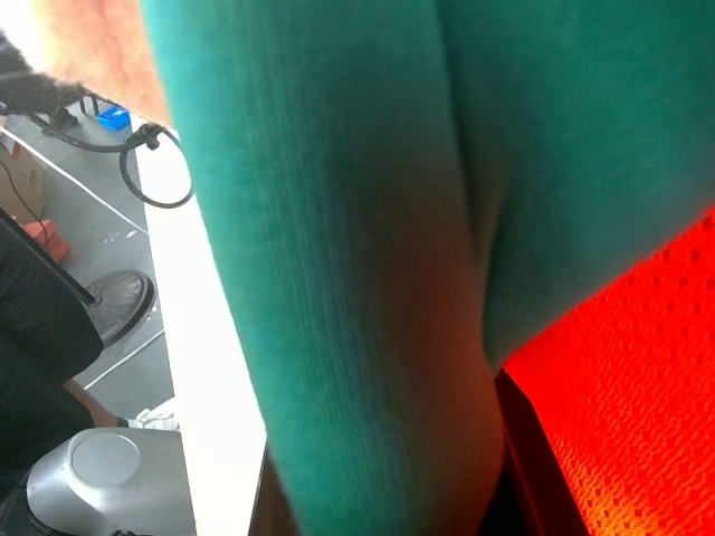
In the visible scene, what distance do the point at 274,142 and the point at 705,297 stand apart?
0.291 ft

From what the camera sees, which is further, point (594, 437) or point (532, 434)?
point (594, 437)

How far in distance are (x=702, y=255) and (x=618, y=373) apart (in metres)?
0.03

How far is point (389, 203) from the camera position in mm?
51

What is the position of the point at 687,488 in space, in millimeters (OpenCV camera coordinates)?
(80, 52, 103)

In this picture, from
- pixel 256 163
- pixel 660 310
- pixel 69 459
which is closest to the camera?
pixel 256 163

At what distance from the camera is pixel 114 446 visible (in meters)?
0.35

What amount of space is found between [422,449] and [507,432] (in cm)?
1.5

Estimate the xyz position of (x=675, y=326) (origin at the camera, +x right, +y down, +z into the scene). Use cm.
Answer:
(6.8, 1.2, 9.1)

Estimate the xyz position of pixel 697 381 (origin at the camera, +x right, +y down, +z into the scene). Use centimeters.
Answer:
(7.4, 2.4, 9.3)

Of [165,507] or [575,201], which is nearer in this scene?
[575,201]

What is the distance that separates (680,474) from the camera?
0.10 m

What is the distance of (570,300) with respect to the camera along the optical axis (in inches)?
2.44

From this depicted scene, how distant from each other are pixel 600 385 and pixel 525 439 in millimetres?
56

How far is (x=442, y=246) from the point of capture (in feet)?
0.18

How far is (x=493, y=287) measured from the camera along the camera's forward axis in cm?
6.0

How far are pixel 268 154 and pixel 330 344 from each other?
2.3cm

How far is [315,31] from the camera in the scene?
0.149 feet

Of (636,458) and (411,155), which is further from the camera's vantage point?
(636,458)

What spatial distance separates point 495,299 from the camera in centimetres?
6.1

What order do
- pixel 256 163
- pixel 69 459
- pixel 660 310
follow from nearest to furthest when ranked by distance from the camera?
1. pixel 256 163
2. pixel 660 310
3. pixel 69 459

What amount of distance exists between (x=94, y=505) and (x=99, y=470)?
0.91 inches

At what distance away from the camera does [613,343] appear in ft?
0.32
